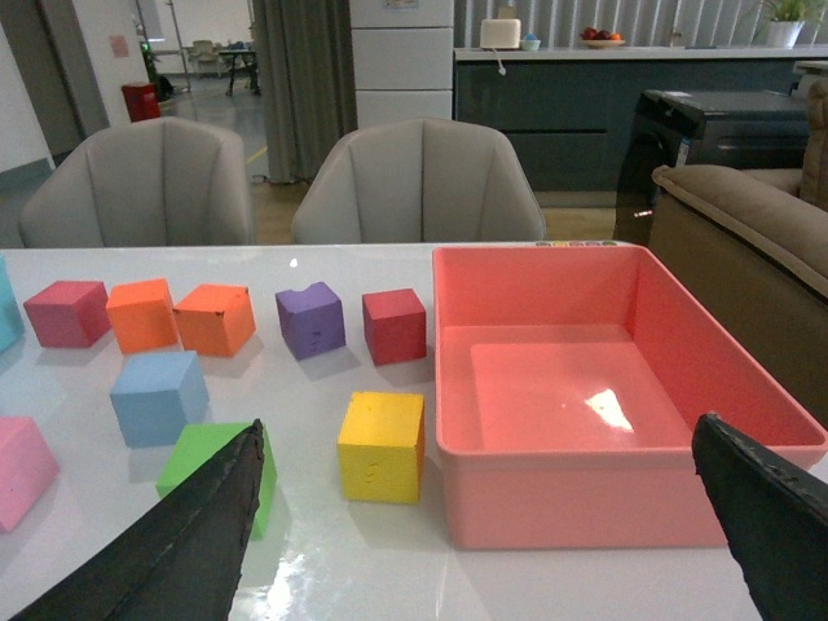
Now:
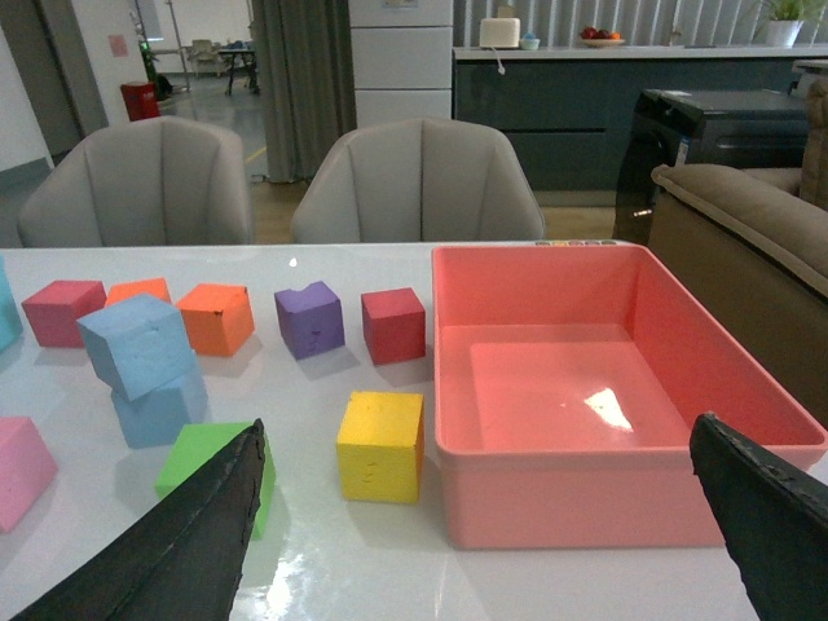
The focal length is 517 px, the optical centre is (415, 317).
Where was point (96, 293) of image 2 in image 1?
[97, 293]
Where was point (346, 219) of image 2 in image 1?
[347, 219]
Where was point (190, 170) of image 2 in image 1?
[191, 170]
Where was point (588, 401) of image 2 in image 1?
[588, 402]
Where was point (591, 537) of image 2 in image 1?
[592, 537]
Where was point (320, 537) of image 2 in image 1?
[321, 537]
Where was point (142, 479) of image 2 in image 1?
[144, 479]
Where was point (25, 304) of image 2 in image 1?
[26, 305]
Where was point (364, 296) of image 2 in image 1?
[365, 297]
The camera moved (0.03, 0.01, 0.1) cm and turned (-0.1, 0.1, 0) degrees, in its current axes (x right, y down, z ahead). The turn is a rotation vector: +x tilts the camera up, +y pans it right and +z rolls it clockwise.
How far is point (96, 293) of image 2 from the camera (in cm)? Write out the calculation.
In image 1: (97, 293)
Lens distortion: small
With the camera's turn undone = (97, 293) rotated by (0.1, -0.1, 0) degrees = (96, 292)
Parallax in y = 292 - 293 = -1 px, too small to triangulate
Estimated depth ≈ 62.1 cm
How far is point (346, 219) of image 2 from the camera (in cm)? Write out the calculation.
In image 1: (347, 219)
Lens distortion: small
With the camera's turn undone = (347, 219) rotated by (0.1, -0.1, 0) degrees = (346, 218)
Parallax in y = 218 - 219 = -1 px, too small to triangulate
Estimated depth ≈ 100.8 cm
